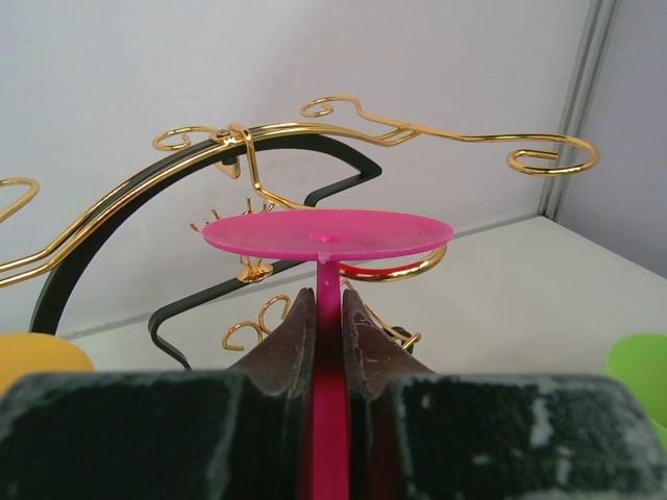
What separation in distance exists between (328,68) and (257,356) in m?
0.481

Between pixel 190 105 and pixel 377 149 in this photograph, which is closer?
pixel 190 105

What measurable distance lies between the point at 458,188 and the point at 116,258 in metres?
0.526

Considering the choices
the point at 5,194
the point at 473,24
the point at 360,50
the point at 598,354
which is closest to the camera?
the point at 5,194

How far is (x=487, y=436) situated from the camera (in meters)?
0.031

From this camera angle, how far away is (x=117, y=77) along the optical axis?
416 millimetres

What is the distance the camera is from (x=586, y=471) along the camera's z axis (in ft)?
0.097

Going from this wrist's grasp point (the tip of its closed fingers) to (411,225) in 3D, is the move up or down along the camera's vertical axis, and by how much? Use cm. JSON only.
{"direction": "up", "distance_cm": 2.7}

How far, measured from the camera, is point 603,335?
0.484 metres

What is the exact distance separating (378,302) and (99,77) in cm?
41.5

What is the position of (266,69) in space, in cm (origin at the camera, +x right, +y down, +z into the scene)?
(-8.2, -21.2, 47.1)

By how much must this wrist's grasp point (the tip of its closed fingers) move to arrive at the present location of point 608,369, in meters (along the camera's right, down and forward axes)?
(0.158, 0.050, 0.081)

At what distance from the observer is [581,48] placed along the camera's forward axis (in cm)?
64.2

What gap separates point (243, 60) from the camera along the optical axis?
1.499 ft

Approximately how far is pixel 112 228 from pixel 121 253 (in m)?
0.357

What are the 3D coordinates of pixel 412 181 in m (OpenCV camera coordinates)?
(0.118, -0.108, 0.637)

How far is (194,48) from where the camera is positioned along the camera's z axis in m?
0.431

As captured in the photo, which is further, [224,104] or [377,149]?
[377,149]

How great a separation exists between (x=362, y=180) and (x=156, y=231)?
1.119 feet

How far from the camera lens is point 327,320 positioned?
115 millimetres

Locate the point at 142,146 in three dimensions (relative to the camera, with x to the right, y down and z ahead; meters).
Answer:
(-0.221, -0.118, 0.457)

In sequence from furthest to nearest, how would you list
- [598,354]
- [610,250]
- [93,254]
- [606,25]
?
[610,250] → [606,25] → [598,354] → [93,254]

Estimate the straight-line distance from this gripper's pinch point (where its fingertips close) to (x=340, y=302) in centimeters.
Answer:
3.2

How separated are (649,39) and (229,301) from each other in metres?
0.707

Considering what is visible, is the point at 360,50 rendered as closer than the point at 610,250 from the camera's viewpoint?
Yes

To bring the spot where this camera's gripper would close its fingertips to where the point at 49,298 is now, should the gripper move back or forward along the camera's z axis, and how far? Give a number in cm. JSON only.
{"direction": "forward", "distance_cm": 3.8}

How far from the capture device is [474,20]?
1.795 feet
